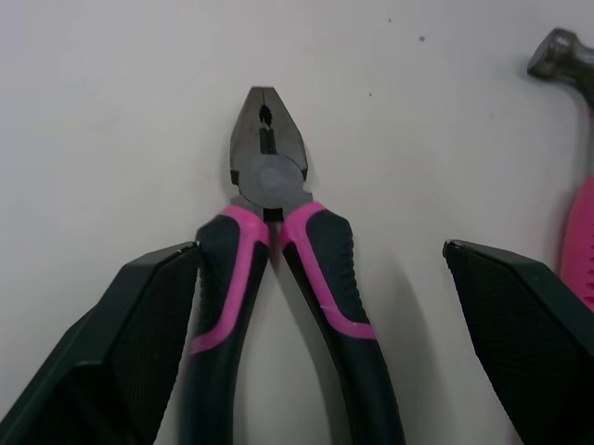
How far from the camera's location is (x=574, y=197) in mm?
134

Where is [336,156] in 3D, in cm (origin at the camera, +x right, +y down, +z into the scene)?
(1.6, -2.6, 13.7)

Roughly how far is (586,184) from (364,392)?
4.46 inches

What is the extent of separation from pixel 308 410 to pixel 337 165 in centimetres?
8.2

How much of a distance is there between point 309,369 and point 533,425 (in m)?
0.053

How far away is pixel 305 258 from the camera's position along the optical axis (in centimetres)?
9.8

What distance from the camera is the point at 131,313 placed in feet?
0.204

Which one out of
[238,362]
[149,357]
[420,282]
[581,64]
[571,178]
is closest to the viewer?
[149,357]

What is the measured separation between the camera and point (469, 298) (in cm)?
8.8

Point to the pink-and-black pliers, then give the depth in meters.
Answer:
[269, 177], 0.116 meters

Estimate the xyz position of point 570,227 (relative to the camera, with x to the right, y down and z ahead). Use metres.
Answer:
(0.095, 0.001, 0.122)

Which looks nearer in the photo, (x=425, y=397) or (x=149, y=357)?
(x=149, y=357)

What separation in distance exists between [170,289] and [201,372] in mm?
22

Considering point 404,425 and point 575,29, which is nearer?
point 404,425

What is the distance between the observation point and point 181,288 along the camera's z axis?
8.8 centimetres

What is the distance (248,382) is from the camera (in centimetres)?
9.9

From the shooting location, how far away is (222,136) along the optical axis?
138 millimetres

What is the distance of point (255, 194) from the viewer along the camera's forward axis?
0.114 metres
